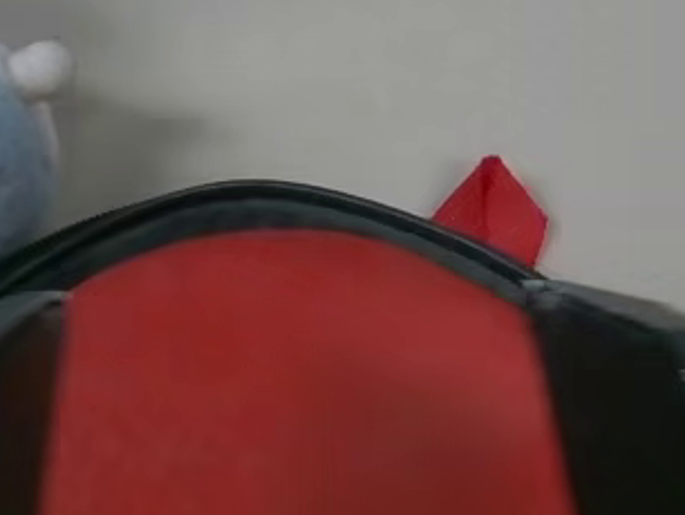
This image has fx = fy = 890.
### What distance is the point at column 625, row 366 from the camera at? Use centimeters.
Approx. 8.7 cm

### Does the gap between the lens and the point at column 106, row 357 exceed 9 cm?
Yep

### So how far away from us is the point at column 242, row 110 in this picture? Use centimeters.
Approx. 21.5 cm

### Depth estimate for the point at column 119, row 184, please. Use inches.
Approx. 8.3 in

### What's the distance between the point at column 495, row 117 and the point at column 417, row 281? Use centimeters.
Approx. 5.1 cm

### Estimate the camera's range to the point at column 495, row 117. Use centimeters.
Approx. 20.5 cm

